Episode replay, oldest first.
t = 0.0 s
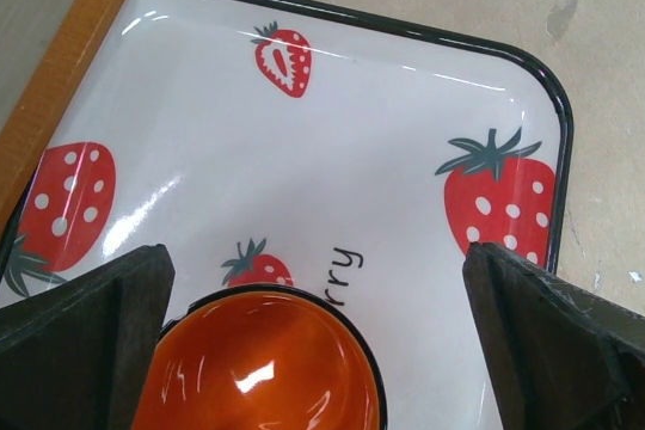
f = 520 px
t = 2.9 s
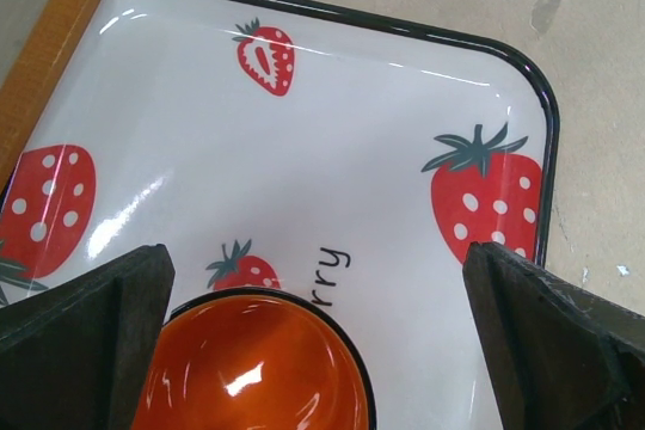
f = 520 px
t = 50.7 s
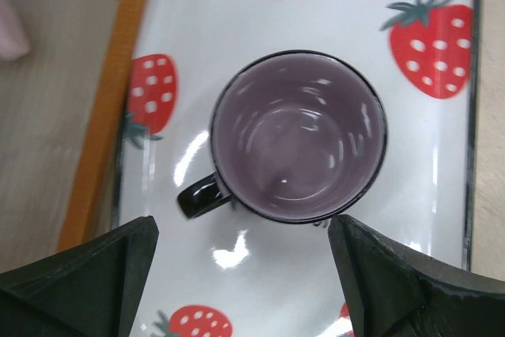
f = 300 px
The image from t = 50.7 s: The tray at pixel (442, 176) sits 22 centimetres from the camera.
